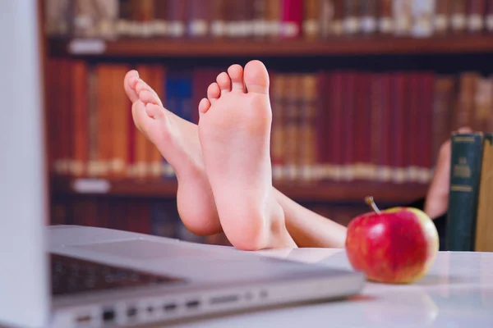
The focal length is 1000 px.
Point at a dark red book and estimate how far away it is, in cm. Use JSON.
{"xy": [336, 125], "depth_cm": 227.6}
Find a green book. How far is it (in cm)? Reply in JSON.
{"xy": [463, 190], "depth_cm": 158.3}
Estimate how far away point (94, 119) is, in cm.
237.8
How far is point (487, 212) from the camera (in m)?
1.57
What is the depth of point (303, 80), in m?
2.28
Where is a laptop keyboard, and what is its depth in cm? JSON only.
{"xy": [98, 276], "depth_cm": 94.7}
